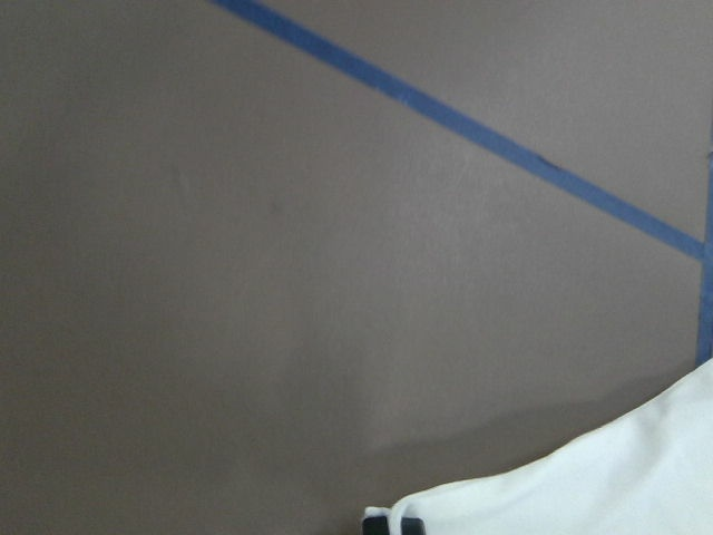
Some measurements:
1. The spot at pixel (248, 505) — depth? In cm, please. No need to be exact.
The spot at pixel (248, 505) sits about 16cm away.
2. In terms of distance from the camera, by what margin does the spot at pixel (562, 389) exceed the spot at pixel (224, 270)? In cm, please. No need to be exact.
Around 3cm, I think.
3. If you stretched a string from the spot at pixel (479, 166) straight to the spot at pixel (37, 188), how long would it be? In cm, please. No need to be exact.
roughly 16cm
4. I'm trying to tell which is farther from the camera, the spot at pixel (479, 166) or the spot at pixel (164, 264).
Probably the spot at pixel (479, 166).
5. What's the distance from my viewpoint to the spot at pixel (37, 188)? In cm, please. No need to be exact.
It's 16cm away.
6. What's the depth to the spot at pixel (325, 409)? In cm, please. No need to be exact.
Looks like 17cm.
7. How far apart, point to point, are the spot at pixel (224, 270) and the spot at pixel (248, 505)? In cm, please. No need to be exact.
Somewhere around 7cm.
